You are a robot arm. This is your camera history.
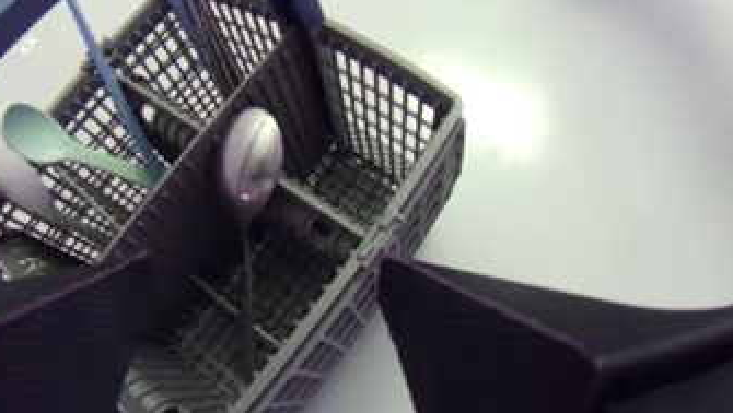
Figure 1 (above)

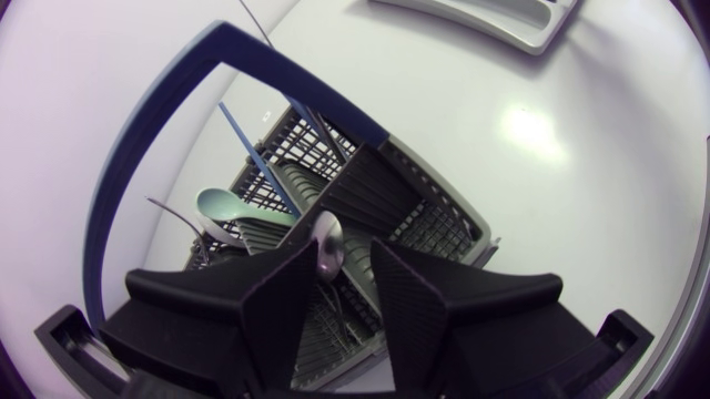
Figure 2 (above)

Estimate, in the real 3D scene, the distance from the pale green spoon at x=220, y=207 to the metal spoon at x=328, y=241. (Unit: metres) 0.094 meters
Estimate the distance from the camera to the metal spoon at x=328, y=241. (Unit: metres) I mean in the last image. 0.128 meters
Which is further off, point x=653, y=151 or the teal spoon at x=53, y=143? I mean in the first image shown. Point x=653, y=151
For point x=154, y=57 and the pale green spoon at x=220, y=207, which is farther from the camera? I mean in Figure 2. Point x=154, y=57
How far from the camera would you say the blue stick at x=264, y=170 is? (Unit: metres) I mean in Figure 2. 0.174 meters
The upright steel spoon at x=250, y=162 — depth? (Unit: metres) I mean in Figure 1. 0.175 meters
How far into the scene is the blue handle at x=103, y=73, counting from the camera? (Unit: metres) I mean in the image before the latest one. 0.188 meters
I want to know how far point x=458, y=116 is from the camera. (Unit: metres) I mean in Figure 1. 0.169 meters
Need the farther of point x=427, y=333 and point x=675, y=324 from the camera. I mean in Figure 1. Point x=427, y=333
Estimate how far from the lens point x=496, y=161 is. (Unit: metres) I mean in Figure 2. 0.191 meters
